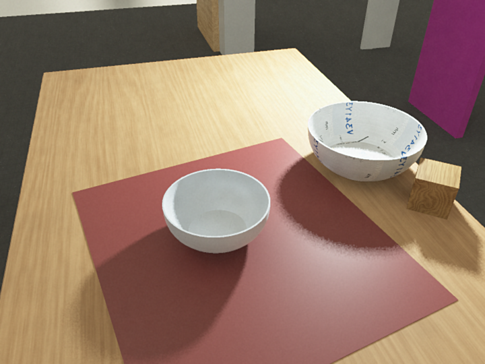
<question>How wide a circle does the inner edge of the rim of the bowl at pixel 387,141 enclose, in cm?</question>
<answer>17.7</answer>
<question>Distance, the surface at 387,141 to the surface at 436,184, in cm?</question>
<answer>17.4</answer>
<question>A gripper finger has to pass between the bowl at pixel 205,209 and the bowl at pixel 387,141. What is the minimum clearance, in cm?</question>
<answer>12.3</answer>
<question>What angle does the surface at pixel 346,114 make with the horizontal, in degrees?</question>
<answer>74</answer>
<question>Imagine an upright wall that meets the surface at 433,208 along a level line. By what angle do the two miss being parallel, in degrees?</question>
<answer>0</answer>
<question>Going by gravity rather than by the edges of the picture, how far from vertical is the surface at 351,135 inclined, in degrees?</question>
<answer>47</answer>
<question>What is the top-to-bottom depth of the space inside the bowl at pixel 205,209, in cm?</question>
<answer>5.0</answer>
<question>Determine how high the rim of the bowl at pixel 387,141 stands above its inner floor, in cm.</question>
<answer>6.1</answer>
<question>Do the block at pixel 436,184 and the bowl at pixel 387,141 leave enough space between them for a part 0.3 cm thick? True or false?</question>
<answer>true</answer>
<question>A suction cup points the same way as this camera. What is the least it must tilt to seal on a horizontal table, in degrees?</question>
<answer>53</answer>
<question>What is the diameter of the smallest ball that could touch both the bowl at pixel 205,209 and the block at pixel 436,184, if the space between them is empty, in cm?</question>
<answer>20.6</answer>
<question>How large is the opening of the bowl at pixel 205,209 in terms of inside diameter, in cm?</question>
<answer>13.3</answer>
